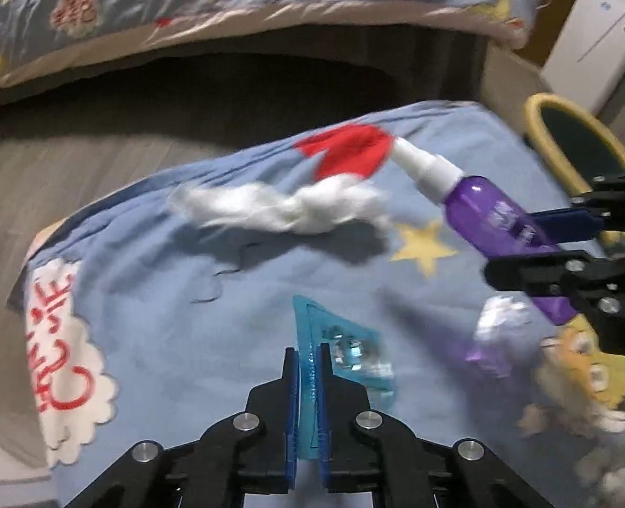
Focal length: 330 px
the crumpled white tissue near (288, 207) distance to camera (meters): 0.22
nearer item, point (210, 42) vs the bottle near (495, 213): bottle near (495, 213)
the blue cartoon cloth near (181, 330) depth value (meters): 0.19
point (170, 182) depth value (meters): 0.24
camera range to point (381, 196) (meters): 0.22
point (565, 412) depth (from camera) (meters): 0.18
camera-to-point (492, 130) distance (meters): 0.32
